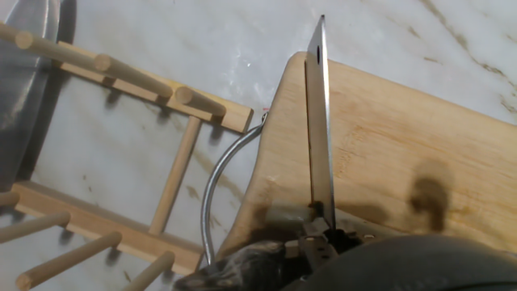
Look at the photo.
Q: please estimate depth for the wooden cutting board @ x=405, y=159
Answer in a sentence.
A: I'd say 26.4 cm.
